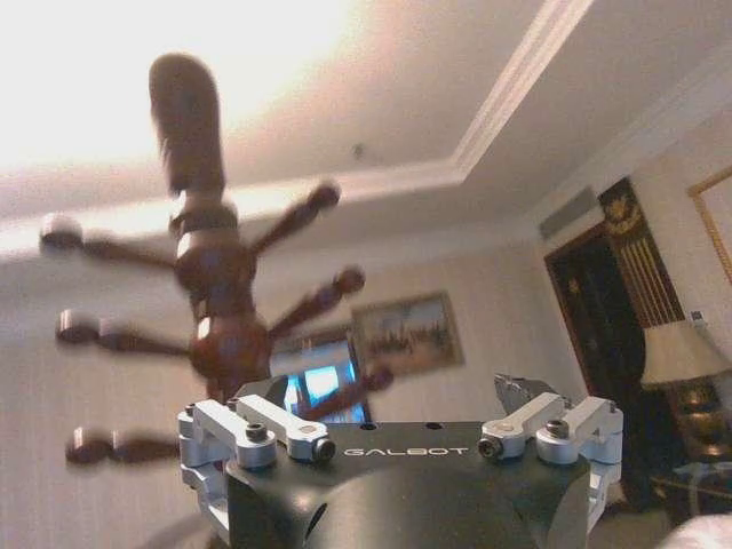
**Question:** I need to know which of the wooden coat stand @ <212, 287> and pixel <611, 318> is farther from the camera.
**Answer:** pixel <611, 318>

